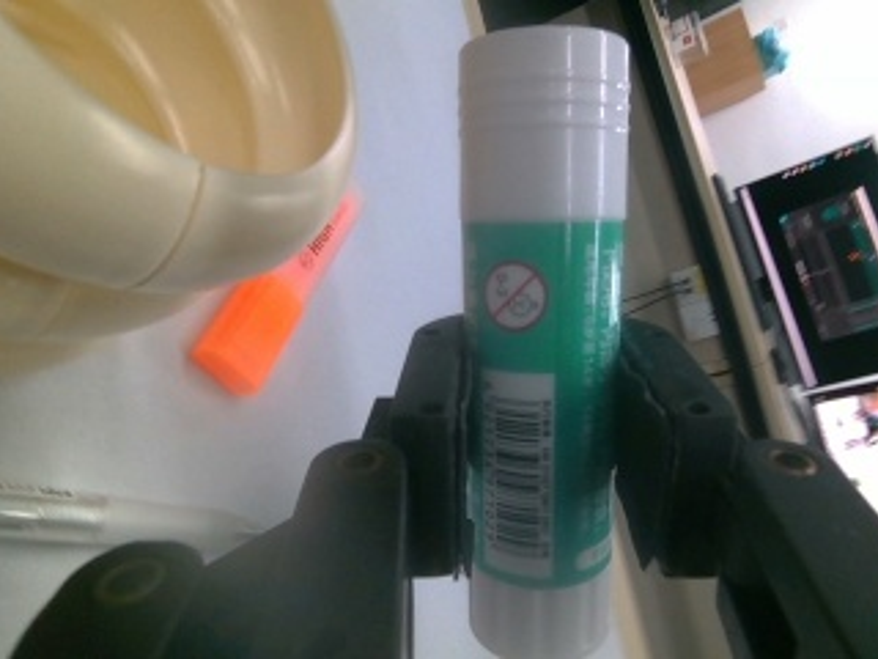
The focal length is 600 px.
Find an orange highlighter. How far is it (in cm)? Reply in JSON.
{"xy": [242, 339], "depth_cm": 19.4}
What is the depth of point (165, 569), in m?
0.055
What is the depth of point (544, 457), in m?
0.089
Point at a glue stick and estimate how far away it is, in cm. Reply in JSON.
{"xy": [541, 75], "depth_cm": 8.1}
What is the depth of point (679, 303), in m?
1.437
